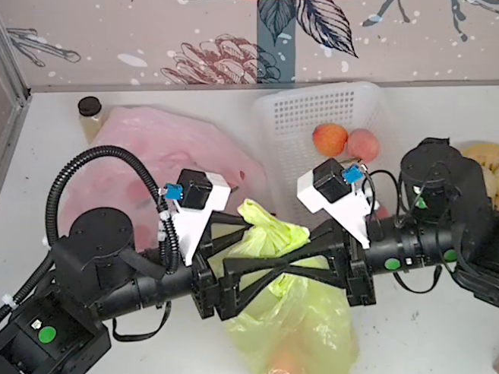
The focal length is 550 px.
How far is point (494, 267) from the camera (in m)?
0.49
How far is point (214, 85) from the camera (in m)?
1.27
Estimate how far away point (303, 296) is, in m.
0.60
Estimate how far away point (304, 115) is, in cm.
110.6
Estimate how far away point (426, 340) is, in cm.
86.6
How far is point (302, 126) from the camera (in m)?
1.12
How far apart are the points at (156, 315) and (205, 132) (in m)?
0.54
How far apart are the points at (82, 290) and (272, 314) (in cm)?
20.7
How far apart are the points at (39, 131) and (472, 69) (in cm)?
96.5
